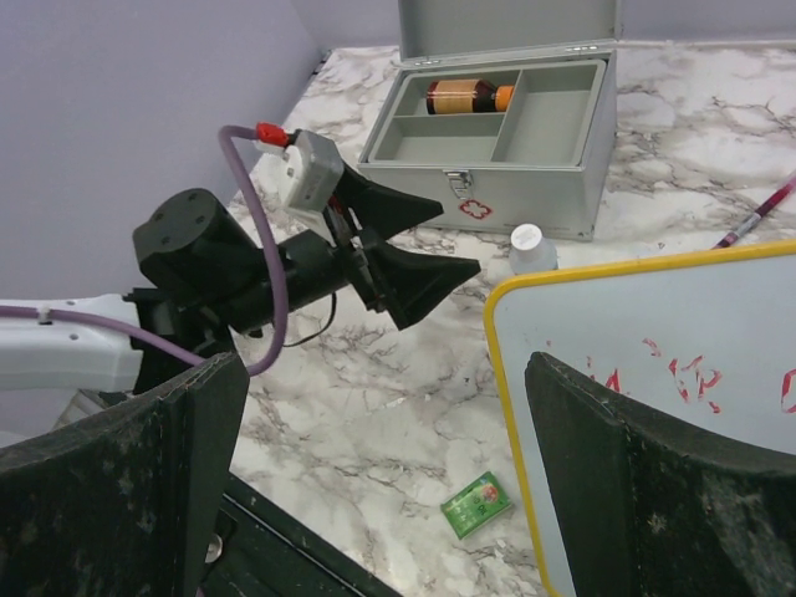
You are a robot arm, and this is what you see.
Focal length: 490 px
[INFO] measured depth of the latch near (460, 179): 19.7 inches
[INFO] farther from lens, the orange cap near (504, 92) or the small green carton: the orange cap
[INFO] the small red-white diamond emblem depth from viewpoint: 21.7 inches
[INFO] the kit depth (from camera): 21.6 inches
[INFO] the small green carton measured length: 2.2 inches
